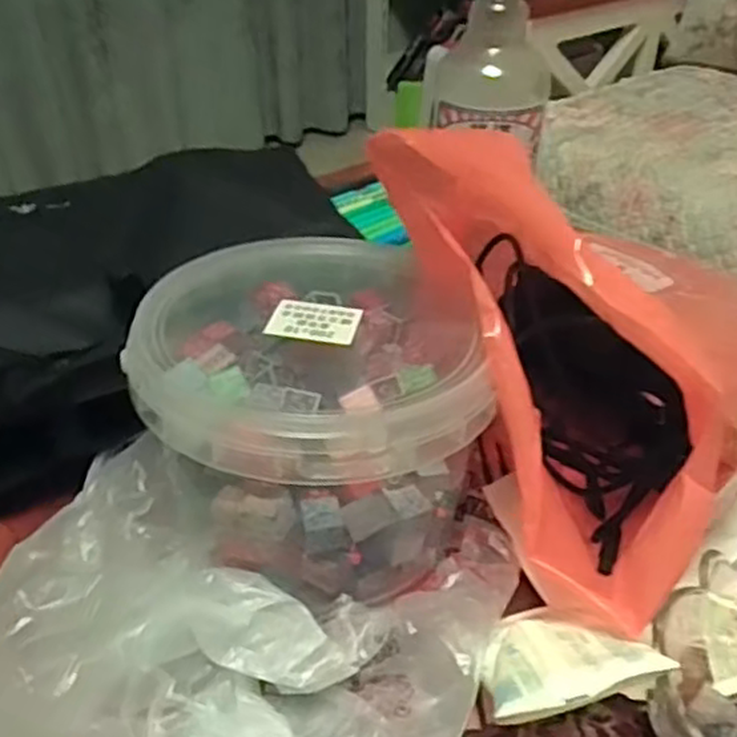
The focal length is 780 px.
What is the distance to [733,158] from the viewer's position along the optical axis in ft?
3.920

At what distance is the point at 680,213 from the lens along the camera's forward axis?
1.132 m

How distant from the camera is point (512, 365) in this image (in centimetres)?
40.6

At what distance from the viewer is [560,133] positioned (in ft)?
4.260

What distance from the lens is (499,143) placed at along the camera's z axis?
0.397 m

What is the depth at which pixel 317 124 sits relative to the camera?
2542 millimetres

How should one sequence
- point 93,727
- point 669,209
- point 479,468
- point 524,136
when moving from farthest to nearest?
point 669,209 → point 524,136 → point 479,468 → point 93,727

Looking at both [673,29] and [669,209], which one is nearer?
[669,209]

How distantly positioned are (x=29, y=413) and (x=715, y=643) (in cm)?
43.1

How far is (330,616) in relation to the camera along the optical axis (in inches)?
16.69

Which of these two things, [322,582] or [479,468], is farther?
[479,468]

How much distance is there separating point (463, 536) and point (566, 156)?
3.144 feet

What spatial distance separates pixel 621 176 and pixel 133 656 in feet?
3.532

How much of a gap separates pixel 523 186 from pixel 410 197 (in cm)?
8.6

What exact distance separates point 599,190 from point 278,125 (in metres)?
1.464

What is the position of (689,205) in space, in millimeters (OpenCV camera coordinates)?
(470, -238, 1135)

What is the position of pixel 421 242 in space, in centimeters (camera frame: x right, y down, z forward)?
(3.1, -7.5, 46.3)

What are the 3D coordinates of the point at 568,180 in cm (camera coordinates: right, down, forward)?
(33.1, -31.1, 128.4)

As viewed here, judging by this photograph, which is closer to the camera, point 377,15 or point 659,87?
point 659,87

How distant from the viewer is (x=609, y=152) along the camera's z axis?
124.9 cm

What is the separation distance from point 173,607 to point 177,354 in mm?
152

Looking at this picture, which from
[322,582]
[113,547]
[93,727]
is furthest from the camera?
[113,547]

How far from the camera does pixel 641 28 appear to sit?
5.317ft
